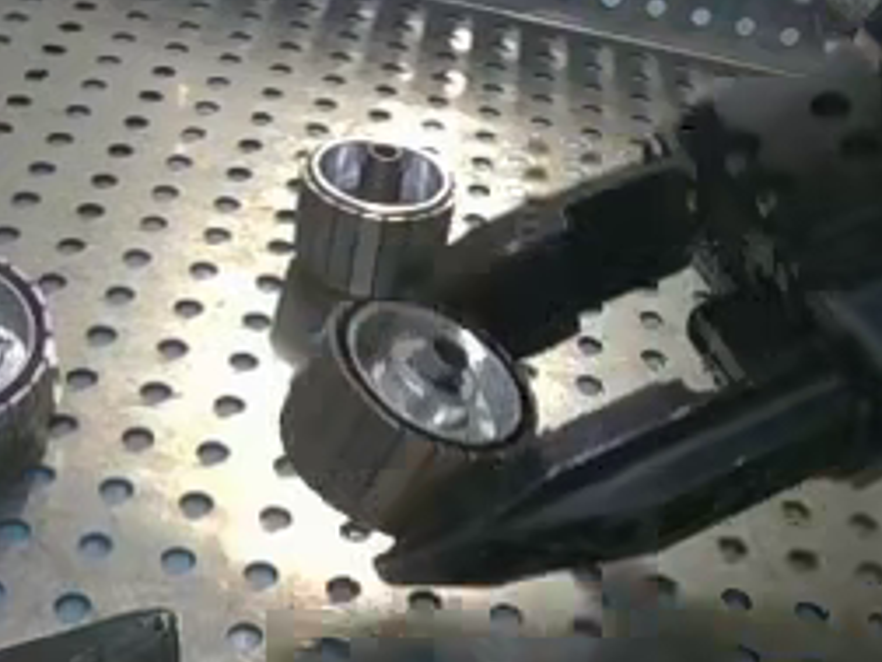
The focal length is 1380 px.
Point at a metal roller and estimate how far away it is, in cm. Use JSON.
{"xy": [407, 401], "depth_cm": 22.3}
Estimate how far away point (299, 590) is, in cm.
25.1
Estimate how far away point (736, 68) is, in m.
0.46
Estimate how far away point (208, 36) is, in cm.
40.3
